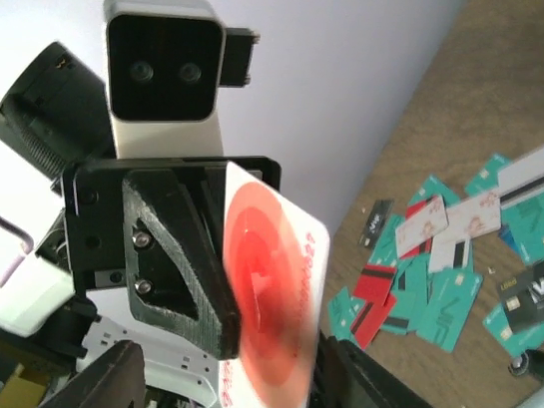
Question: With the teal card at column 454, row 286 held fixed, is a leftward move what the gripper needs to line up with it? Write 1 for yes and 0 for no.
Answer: 0

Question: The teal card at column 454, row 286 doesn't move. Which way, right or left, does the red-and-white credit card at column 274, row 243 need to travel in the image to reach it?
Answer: Right.

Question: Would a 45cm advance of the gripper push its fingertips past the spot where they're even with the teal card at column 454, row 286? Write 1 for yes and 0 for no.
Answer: 1

